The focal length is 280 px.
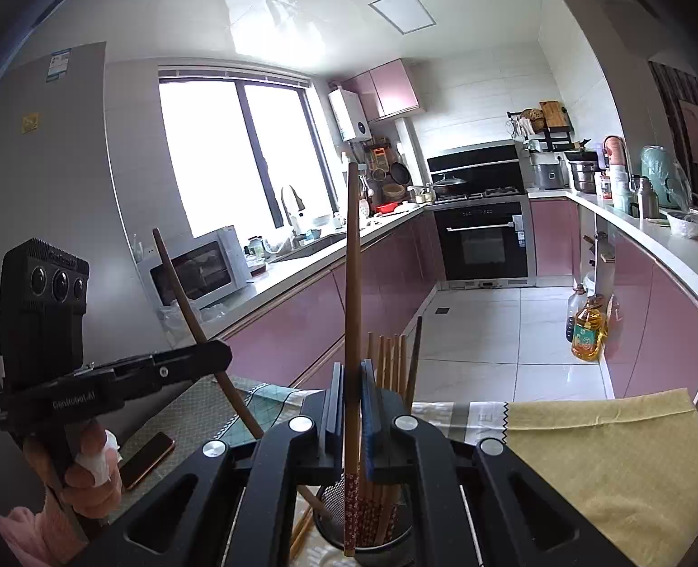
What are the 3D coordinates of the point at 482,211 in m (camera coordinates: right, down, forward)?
(1.058, -0.586, 1.982)

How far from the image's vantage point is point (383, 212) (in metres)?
2.356

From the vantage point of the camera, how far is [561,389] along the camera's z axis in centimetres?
98.6

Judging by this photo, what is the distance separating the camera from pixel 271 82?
1719 mm

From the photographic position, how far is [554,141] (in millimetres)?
1745

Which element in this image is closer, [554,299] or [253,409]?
[253,409]

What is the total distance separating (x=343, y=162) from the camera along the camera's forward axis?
227.7cm

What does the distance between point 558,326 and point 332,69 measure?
275.9 centimetres

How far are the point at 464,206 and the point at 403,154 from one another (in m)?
0.976

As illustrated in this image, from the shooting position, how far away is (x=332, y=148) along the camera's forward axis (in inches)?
87.90

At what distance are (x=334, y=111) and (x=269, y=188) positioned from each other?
1.089 metres

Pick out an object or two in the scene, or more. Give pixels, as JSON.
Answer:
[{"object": "mesh holder", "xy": [384, 550]}]

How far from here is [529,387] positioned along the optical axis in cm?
109.5

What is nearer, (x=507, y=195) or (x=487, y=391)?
(x=487, y=391)

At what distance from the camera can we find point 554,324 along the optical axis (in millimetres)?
1446

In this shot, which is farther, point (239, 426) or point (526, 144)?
point (526, 144)

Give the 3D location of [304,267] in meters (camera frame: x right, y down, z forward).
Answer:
(-0.173, -0.065, 1.083)

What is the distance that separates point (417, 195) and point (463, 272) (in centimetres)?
84.4
